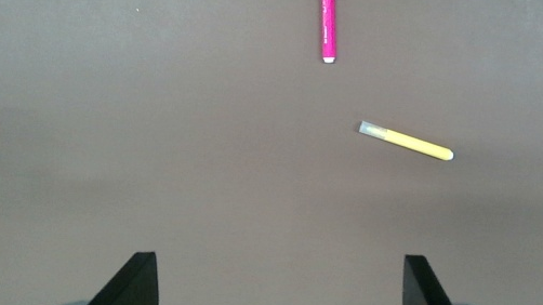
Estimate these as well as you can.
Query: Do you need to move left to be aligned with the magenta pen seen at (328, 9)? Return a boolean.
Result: False
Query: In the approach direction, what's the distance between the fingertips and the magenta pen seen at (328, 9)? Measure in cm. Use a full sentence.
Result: For the fingertips to be even with the magenta pen seen at (328, 9), the arm must advance 38.8 centimeters.
